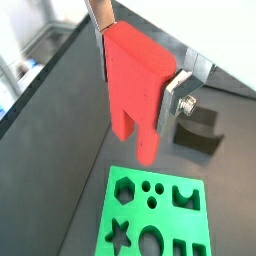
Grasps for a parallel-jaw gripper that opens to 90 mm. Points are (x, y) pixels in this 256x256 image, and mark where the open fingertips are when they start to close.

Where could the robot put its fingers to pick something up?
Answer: [[199, 133], [205, 153]]

